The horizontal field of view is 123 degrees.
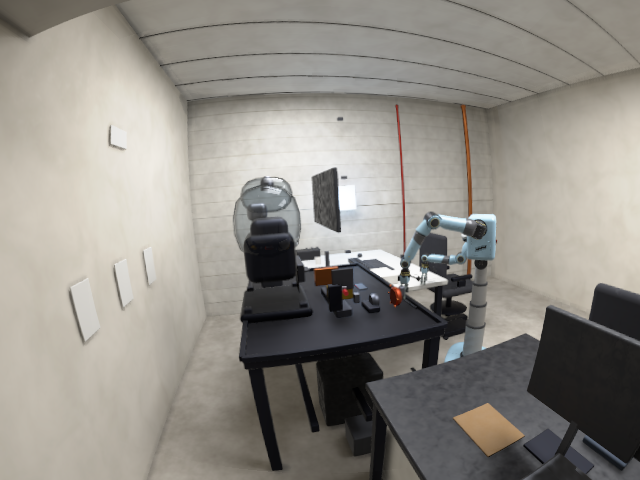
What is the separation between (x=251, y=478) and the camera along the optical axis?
53.45 inches

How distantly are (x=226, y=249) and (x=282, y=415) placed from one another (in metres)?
2.481

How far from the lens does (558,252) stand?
3.295 metres

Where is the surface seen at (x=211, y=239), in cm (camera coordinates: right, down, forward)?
(-147.1, -0.7, 385.2)

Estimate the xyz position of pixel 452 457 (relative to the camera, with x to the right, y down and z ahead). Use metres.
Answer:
(0.435, 0.715, 0.726)

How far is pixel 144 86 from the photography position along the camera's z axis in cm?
198.1

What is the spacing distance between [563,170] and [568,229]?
32.10 inches

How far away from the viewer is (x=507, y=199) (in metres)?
4.281

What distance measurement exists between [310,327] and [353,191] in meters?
2.693

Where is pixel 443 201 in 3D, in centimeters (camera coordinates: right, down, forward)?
(197.1, -61.5, 444.4)

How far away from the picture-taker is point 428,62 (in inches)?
108.16

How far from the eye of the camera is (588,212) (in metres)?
2.722

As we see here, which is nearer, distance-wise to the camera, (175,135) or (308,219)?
(175,135)

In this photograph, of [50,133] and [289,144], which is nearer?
[50,133]

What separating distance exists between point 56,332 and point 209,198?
3.068m

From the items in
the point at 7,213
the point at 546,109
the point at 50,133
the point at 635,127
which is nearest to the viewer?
the point at 7,213

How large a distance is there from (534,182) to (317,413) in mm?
4262

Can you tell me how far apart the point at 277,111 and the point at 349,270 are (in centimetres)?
292.9

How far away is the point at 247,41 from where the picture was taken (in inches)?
86.20

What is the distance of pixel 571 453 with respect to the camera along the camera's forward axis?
0.543 metres

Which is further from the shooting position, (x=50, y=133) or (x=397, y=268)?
(x=397, y=268)

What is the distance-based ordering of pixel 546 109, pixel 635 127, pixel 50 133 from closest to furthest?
pixel 50 133
pixel 635 127
pixel 546 109

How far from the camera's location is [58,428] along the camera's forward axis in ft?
2.272
